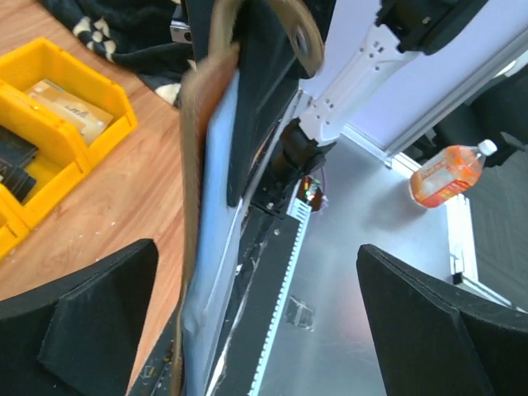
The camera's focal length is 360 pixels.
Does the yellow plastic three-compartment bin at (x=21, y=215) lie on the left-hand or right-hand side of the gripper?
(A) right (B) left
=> (B)
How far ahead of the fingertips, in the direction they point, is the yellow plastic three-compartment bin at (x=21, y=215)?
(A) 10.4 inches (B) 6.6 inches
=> (B)
